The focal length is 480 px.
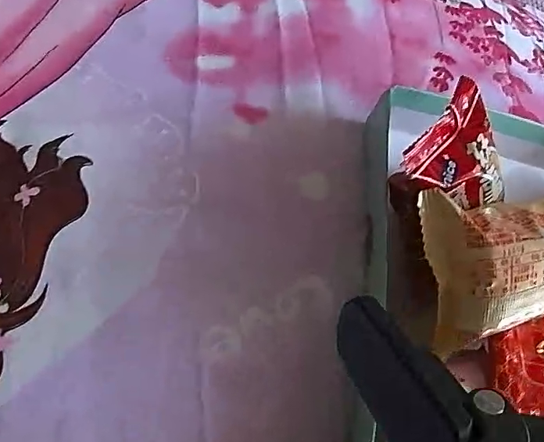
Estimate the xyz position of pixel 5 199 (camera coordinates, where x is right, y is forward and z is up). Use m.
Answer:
(-0.112, 0.181, 0.008)

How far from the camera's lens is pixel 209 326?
0.187 metres

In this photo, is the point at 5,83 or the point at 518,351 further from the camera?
the point at 5,83

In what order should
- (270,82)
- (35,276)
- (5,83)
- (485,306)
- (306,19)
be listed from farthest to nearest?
(306,19) → (270,82) → (5,83) → (35,276) → (485,306)

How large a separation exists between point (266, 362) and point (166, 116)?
4.69 inches

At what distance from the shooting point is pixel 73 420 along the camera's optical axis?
0.160m

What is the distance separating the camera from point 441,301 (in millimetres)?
162

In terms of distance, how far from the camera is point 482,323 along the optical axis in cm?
15.3

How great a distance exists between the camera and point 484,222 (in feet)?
0.510

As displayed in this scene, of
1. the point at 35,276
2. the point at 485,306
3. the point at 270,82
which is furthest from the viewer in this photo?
the point at 270,82

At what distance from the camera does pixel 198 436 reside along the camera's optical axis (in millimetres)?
170

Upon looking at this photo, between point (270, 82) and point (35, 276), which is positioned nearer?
point (35, 276)

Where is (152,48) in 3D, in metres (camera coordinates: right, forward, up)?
(-0.059, 0.229, 0.088)

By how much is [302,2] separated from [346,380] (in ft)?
0.675

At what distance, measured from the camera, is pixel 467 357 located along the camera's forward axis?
17.3 centimetres

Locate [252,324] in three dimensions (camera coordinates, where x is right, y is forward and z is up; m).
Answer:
(-0.007, 0.191, -0.041)

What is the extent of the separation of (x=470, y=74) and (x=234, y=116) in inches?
6.32

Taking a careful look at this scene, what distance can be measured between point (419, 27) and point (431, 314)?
0.186 metres

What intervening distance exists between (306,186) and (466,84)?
0.087 m

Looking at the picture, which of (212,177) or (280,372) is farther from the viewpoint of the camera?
(212,177)

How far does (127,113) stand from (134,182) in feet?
0.118

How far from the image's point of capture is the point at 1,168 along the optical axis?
185mm

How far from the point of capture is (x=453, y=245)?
15.7 centimetres
